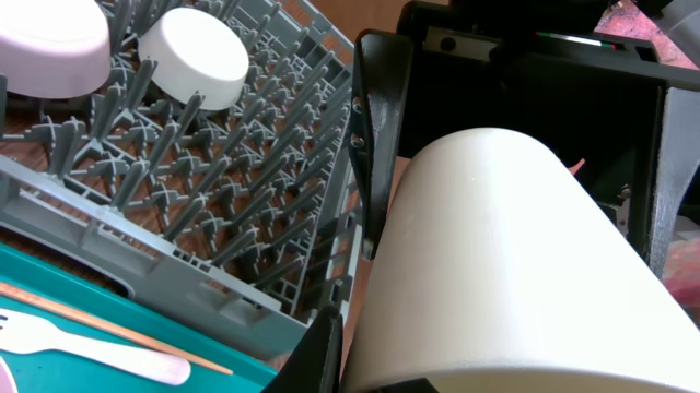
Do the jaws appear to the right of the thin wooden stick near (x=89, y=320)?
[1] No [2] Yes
[2] Yes
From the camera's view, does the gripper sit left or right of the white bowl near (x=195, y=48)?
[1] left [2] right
[2] right
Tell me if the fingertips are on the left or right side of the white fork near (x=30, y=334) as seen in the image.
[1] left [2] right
[2] right
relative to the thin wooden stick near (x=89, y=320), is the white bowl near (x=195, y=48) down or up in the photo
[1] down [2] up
[2] up
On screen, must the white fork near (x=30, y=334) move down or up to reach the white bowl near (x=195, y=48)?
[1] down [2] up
[2] up
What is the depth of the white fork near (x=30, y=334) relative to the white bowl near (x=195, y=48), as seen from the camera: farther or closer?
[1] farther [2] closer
[2] closer
